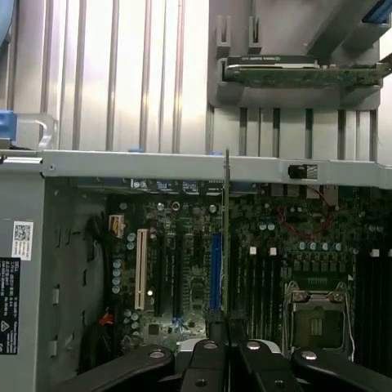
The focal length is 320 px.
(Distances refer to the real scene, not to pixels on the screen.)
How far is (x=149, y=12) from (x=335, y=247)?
0.35m

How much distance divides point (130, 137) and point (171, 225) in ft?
0.38

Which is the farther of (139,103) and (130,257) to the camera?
(139,103)

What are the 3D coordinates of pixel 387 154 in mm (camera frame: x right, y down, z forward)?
(233, -51, 381)

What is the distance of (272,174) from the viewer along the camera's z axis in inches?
8.36

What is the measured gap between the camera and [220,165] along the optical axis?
0.698 ft

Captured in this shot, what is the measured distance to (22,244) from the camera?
218mm

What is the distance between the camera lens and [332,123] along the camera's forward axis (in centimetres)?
38.3

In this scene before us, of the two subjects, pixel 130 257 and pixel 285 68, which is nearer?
pixel 285 68

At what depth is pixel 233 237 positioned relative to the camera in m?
0.36

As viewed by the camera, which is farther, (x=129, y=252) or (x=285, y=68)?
(x=129, y=252)

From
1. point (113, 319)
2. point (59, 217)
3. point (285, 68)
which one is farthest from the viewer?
point (113, 319)

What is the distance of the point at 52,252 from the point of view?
23.5cm

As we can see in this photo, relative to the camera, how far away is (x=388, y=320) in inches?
13.84

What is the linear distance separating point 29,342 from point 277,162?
0.20 meters

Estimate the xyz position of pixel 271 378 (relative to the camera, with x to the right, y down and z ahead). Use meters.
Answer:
(0.019, 0.045, 0.078)

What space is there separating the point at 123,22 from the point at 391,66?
301mm

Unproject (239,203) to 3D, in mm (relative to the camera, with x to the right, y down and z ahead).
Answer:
(49, 9, 362)

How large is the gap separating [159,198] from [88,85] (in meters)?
0.16

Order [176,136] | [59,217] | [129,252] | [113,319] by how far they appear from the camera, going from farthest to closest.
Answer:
[176,136]
[129,252]
[113,319]
[59,217]

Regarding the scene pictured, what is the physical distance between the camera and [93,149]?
0.38 metres

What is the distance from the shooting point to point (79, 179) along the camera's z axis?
0.25m

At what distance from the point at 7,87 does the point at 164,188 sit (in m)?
0.26
